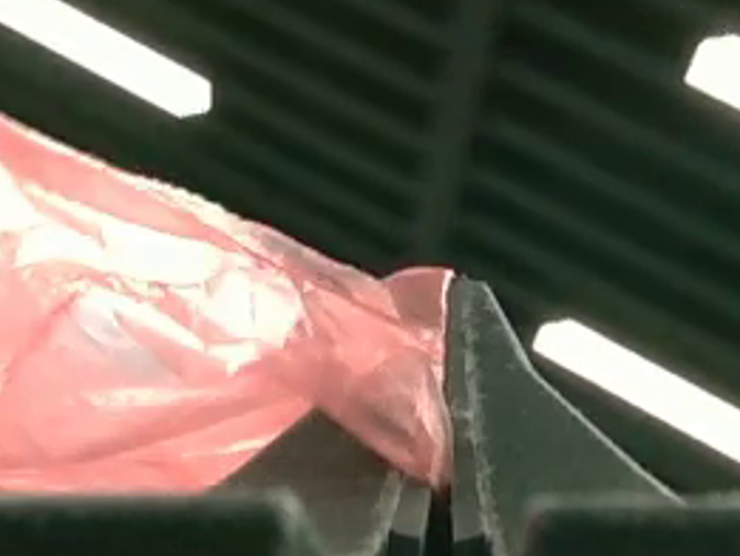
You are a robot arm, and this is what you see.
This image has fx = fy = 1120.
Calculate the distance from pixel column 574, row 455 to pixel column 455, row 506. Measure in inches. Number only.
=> 0.5
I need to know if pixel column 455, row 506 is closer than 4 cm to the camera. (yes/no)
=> No
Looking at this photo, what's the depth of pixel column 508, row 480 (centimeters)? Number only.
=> 8.2
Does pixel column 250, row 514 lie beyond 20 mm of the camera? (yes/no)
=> Yes
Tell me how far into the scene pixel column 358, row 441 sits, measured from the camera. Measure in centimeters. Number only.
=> 9.2
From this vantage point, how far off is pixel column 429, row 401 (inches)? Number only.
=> 3.9
